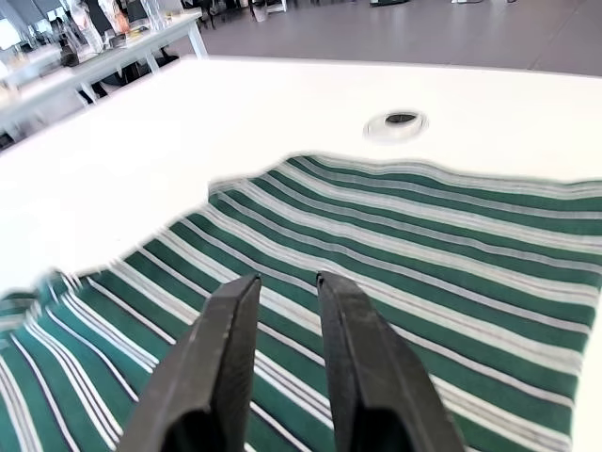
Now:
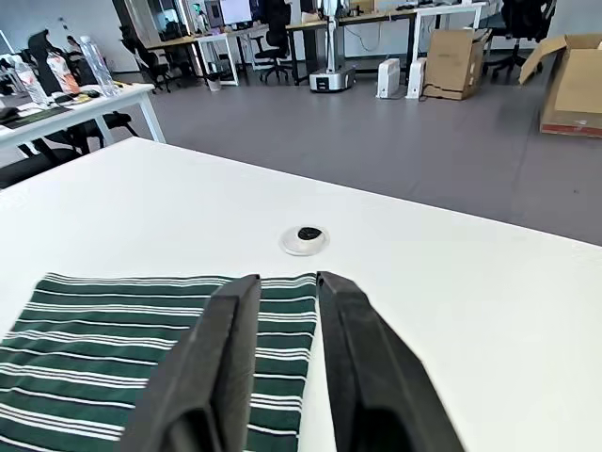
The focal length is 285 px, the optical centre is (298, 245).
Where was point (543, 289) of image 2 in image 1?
out of view
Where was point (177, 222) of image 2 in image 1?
[243, 126]
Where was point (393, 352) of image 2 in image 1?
on the gripper
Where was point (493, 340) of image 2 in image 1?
out of view
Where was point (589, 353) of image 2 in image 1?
out of view
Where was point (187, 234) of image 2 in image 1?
[255, 135]
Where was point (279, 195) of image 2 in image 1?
[356, 85]
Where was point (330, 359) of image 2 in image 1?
on the gripper
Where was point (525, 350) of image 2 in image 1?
out of view
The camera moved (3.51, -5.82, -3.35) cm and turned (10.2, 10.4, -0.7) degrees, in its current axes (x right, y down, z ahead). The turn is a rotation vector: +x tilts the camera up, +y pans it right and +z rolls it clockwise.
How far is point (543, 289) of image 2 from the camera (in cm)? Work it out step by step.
Same point in image 1: out of view, so can't triangulate
Depth by eye: about 25.4 cm
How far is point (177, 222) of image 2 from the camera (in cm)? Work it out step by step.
Same point in image 1: (243, 126)
Lens distortion: small
With the camera's turn undone = (243, 126) rotated by (-10.2, -10.4, 0.7) degrees = (193, 177)
Parallax in y = 177 - 222 = -45 px
Pixels from centre = 177 - 245 = -68 px
Depth = (focal length * move down - pixels from centre * move ahead) / parallax = (285 * (-5.82) - (-68) * (-3.35)) / (-45) = (-1658.7 - 227.8) / (-45) = -1886.5 / (-45) = 41.9 cm
